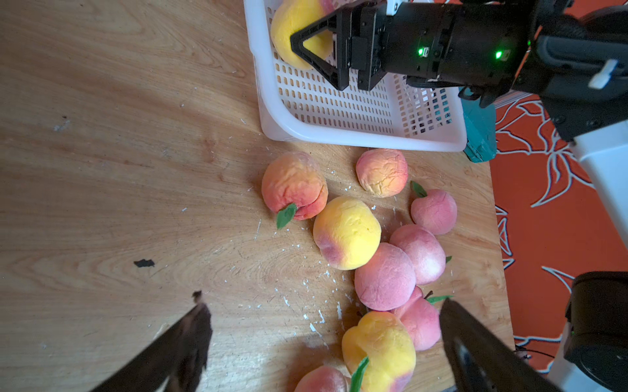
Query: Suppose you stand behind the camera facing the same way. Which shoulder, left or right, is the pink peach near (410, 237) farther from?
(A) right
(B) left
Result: B
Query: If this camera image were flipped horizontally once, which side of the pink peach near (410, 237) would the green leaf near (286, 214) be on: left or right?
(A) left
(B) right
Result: B
